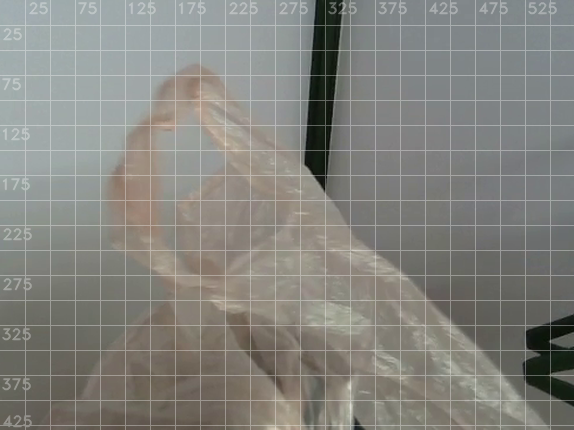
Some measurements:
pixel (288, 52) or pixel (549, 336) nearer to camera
pixel (549, 336)
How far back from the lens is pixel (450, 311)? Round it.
69 centimeters
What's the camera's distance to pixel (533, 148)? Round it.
55 centimeters
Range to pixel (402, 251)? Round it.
72 centimeters
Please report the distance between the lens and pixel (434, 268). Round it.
69 centimeters
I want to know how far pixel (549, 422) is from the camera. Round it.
63 centimeters
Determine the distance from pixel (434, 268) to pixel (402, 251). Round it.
5 centimeters
